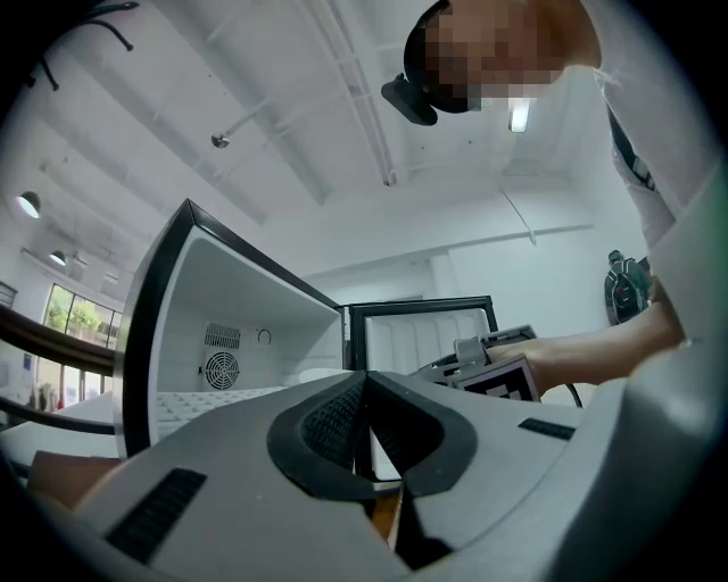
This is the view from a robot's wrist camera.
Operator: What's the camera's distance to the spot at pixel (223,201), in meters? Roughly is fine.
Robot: 2.43 m
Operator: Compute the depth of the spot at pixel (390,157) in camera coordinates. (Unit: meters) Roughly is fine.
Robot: 2.26 m
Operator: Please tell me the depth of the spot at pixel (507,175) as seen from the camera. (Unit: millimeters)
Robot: 2247 mm
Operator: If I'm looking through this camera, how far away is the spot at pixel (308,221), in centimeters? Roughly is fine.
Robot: 295 cm
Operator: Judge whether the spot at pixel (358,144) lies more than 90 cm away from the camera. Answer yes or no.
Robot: Yes
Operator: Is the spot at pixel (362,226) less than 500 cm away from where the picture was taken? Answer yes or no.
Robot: Yes
